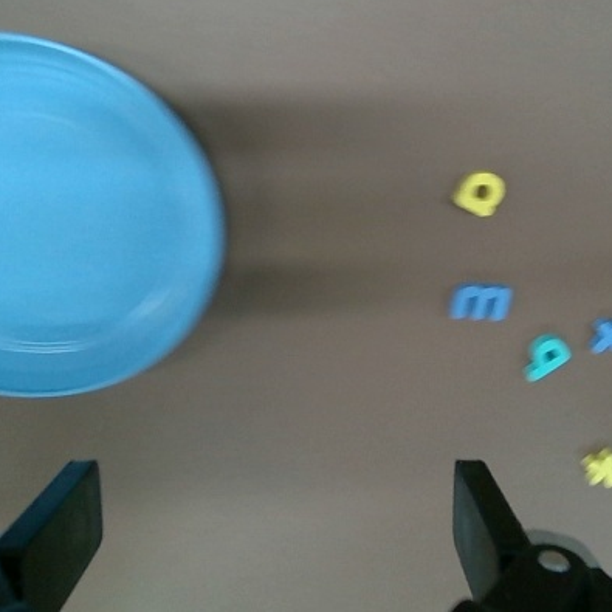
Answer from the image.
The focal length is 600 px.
<question>To centre the blue plate at x=10, y=211 in a zoomed-in view, which direction should the image itself be dragged, right or left?</question>
<answer>right</answer>
<question>Right or left: which direction should I push the blue plate at x=10, y=211 to widen its gap from the photo's centre line?</question>
<answer>left</answer>
